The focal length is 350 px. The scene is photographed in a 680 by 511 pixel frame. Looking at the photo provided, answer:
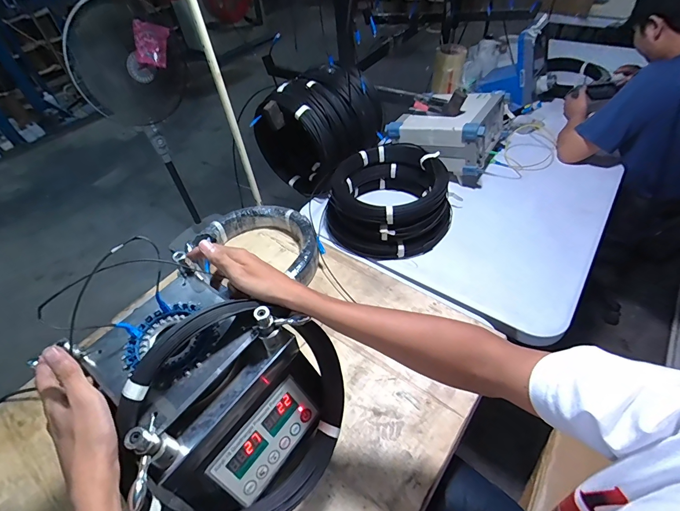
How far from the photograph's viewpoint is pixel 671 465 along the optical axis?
225 mm

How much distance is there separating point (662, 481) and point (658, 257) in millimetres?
1307

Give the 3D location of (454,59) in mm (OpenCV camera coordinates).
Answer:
(399, -684, 1217)

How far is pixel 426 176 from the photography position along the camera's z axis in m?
0.983

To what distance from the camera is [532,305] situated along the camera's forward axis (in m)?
0.811

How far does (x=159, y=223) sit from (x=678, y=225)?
8.102 ft

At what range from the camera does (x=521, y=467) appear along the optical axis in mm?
1165

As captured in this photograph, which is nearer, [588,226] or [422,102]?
[588,226]

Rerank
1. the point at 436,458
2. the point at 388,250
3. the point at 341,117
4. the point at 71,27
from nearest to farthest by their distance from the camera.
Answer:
the point at 436,458 → the point at 388,250 → the point at 341,117 → the point at 71,27

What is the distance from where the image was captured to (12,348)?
1.721 m

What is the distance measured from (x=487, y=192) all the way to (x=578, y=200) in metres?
0.231

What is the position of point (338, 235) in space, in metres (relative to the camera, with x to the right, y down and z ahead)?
(-0.003, -0.054, 0.938)

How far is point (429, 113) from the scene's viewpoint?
1.077m

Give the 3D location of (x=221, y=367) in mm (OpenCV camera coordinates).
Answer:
(-142, 134, 419)

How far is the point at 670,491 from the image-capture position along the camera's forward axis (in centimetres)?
21.4

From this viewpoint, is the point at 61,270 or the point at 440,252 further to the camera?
the point at 61,270

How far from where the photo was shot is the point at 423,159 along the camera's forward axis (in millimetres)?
936

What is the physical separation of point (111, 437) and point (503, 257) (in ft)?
2.879

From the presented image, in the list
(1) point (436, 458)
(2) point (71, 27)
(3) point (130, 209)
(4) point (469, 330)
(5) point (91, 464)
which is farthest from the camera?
(3) point (130, 209)

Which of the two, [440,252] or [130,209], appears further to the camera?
[130,209]

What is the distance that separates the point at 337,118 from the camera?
97.7 cm

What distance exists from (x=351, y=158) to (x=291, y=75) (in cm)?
51.8

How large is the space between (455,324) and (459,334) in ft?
0.051
